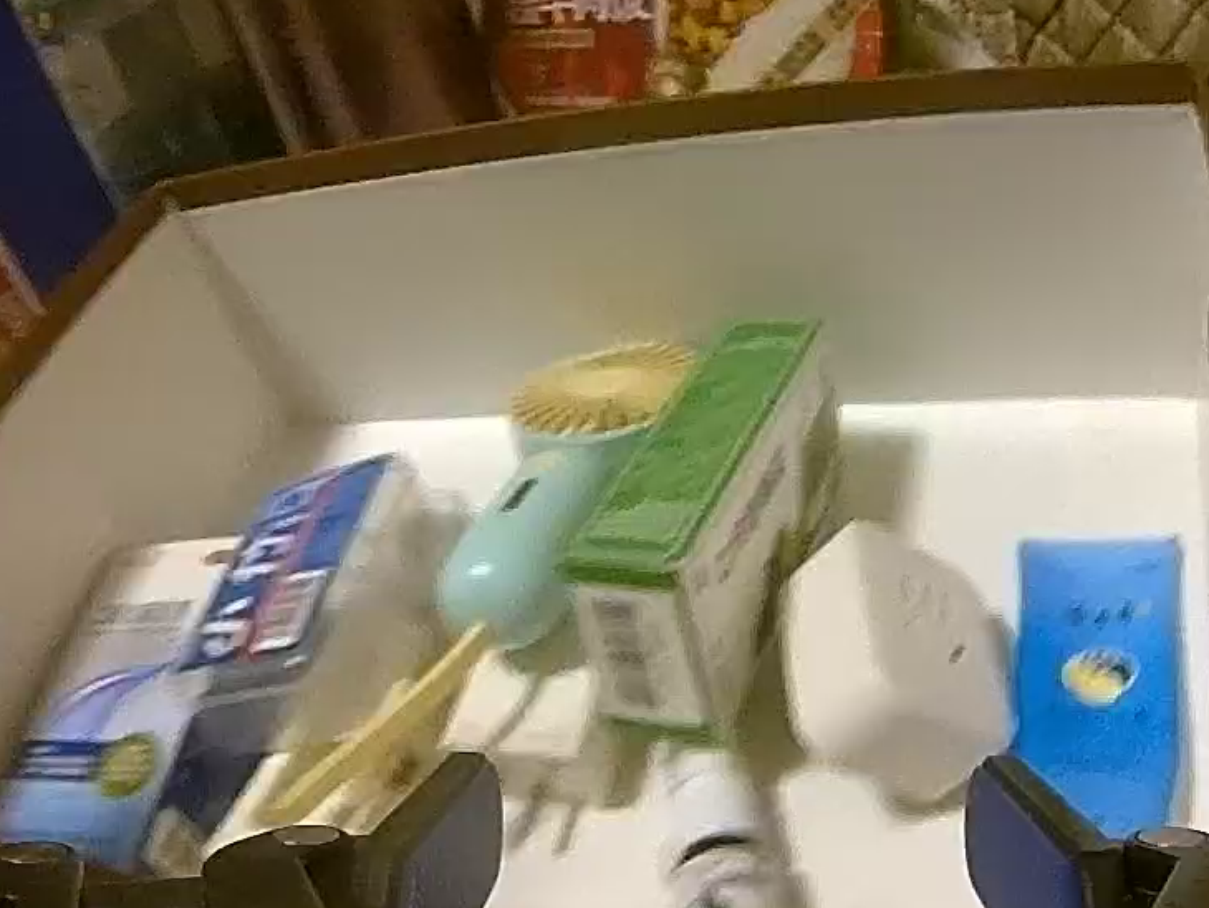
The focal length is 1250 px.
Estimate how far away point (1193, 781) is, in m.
0.28
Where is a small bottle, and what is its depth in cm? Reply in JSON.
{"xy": [722, 859], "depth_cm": 27.4}
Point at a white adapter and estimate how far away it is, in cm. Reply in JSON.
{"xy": [898, 695], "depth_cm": 27.0}
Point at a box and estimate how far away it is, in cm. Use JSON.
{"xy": [714, 507], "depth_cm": 28.1}
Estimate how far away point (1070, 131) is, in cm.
31.2
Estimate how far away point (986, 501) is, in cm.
36.3
